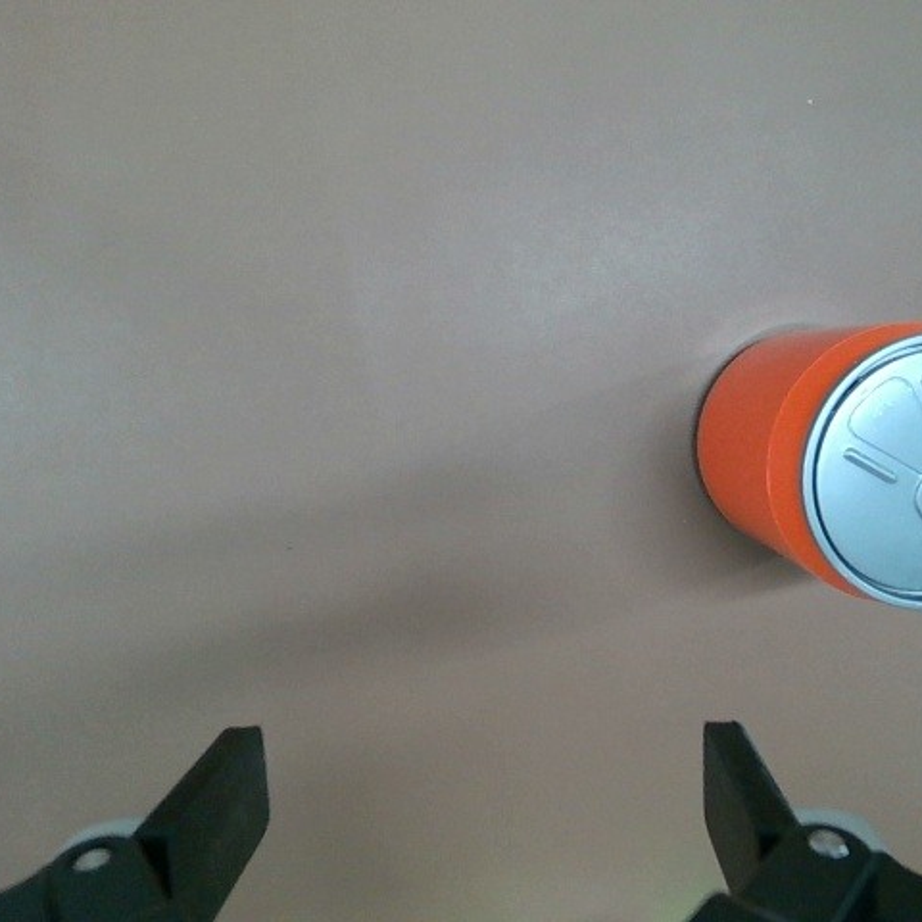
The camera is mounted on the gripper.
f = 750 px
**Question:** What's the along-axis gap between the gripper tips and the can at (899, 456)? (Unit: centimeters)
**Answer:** 27.5 centimeters

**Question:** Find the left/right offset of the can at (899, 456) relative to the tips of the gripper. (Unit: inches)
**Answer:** 9.0 inches to the right

